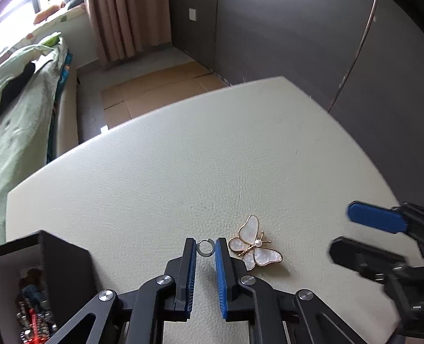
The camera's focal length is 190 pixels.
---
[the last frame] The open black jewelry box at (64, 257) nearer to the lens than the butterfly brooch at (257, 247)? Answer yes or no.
Yes.
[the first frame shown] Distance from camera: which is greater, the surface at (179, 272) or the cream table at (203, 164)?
cream table at (203, 164)
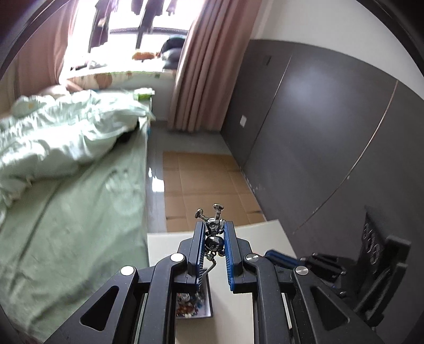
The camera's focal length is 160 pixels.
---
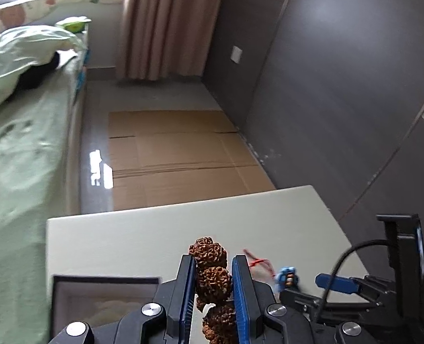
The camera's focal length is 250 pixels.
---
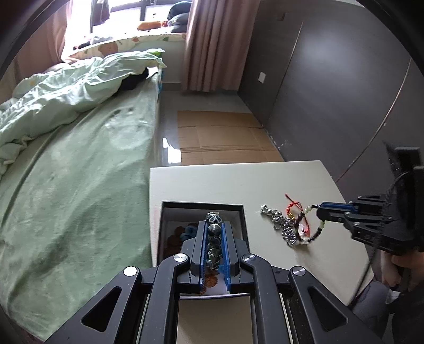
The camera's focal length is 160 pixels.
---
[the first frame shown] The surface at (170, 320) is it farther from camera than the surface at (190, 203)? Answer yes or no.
No.
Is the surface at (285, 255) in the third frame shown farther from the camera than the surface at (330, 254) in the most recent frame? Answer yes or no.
Yes.
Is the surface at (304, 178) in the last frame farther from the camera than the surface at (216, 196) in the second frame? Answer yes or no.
No.
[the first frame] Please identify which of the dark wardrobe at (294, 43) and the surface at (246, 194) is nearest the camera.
surface at (246, 194)
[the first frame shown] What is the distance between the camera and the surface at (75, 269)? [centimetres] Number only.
9.0
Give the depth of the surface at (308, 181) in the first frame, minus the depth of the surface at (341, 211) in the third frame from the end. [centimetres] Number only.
-42.3
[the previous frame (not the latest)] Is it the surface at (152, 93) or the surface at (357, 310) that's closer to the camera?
surface at (357, 310)
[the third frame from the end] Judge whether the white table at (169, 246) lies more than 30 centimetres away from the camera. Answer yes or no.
Yes.
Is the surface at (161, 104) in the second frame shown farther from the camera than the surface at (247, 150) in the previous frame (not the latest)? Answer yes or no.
Yes.
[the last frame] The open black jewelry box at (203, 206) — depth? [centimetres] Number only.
20.6
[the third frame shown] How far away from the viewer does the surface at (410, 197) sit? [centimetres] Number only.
51.5
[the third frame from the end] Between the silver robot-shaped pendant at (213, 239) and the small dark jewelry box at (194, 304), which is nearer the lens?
silver robot-shaped pendant
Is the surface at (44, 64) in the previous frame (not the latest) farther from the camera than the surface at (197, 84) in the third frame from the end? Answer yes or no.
No.
